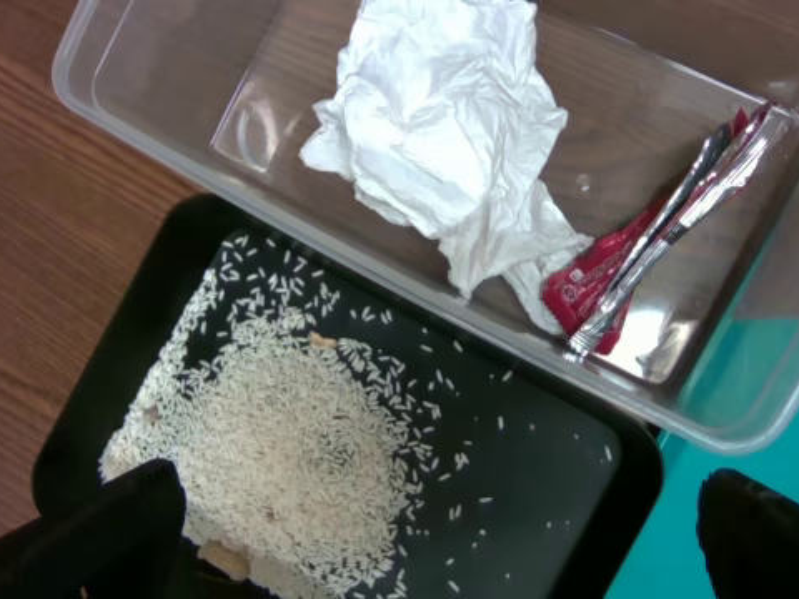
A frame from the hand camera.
For the shallow black tray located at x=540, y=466, what's the left/right correction for the gripper, in millimetres? A rough figure will do. Just the number. Positive means left. -> -50
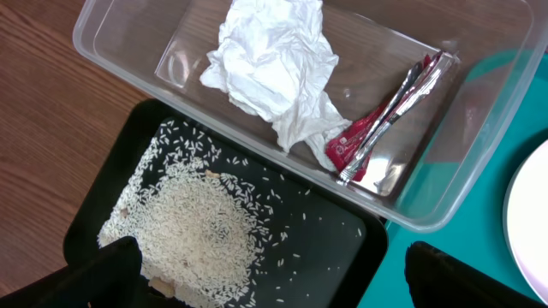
For the black tray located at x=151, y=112, what's the left/right correction for the gripper, in millimetres? A rough figure will do. Just the number. Use signs: + is left. -> 130
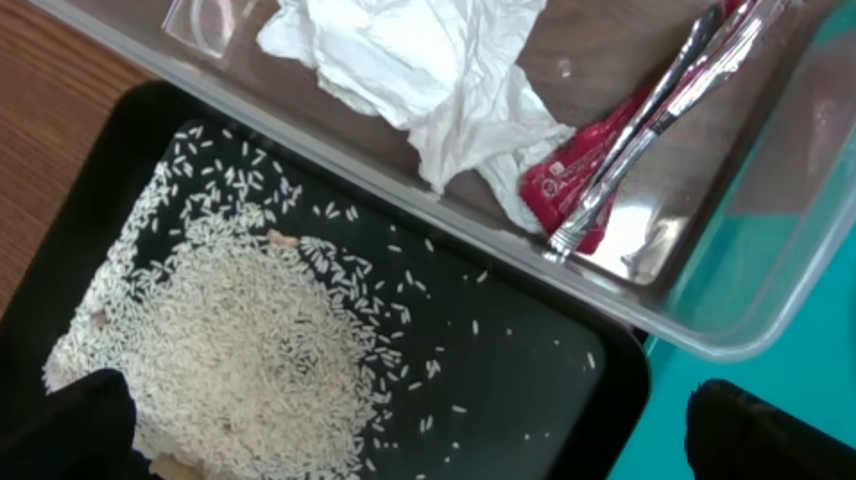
For the black tray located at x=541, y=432, what's the left/right correction for the gripper, in millimetres? A rough figure will do. Just the number. Use signs: + is left. -> -61
